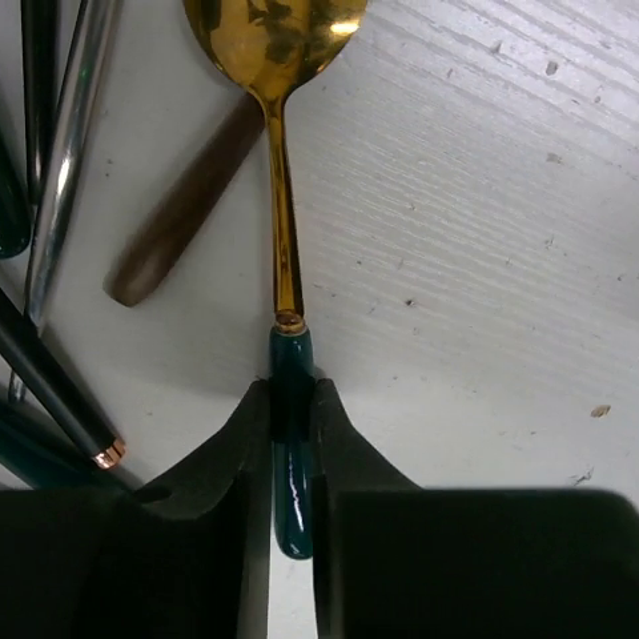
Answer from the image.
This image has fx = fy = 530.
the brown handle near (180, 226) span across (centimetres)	1.1
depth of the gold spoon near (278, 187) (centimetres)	11.9
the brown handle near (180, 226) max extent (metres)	0.059
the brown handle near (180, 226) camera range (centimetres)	12.3
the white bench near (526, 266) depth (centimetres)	13.5
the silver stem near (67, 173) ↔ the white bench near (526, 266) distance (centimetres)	11.4
